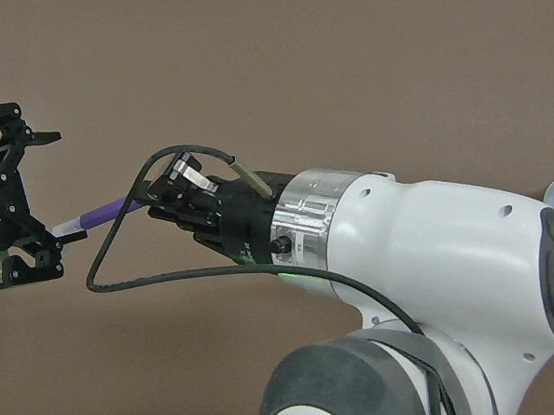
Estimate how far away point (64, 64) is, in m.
0.898
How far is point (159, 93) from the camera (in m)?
0.896
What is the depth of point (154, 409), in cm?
82.9
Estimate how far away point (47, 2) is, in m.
0.914
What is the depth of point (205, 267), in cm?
86.0
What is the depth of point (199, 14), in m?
0.922
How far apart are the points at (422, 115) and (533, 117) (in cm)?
15.6
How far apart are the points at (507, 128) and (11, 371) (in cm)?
74.8
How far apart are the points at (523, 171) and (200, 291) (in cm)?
47.6
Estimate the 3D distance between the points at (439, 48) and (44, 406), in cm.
72.6
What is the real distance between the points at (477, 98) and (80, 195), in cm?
56.9
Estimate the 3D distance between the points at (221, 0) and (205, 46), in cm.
7.5
